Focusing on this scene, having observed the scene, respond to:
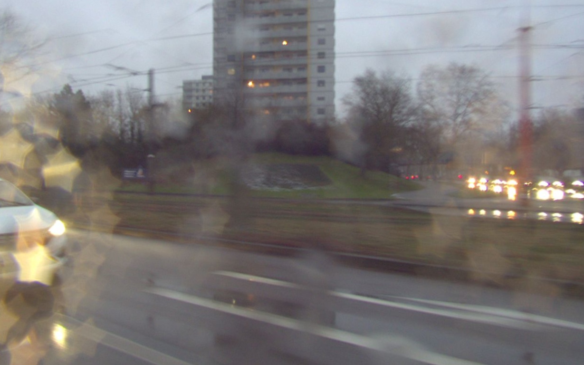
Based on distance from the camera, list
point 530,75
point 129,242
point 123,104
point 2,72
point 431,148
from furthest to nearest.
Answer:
point 431,148 → point 123,104 → point 530,75 → point 2,72 → point 129,242

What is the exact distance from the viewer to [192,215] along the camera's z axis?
57.2ft

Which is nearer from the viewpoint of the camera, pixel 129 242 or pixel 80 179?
pixel 129 242

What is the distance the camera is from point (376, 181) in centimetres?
5392

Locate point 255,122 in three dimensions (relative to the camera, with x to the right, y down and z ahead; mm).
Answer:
(-4958, -7829, 63770)

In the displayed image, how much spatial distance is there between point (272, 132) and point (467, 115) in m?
35.4

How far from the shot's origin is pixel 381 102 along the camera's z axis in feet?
166

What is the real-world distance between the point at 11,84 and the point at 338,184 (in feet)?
121

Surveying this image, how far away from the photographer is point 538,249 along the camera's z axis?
926 cm

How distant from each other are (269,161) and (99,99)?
30.1 meters

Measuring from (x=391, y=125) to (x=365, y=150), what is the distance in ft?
14.0

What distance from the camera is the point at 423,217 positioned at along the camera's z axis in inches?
780

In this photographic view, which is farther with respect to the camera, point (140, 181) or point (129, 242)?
point (140, 181)

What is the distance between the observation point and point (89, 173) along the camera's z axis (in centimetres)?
6127

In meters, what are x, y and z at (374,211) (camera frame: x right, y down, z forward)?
(3.60, 1.25, 21.75)

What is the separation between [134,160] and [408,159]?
3251cm

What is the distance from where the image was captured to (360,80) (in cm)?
5307

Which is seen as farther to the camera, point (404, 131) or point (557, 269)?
point (404, 131)

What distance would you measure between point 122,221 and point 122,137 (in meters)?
46.1

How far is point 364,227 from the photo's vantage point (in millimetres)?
14027

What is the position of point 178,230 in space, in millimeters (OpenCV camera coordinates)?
(-2762, 1154, 11375)

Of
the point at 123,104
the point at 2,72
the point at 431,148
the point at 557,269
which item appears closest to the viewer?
the point at 557,269

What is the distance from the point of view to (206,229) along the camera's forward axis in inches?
456
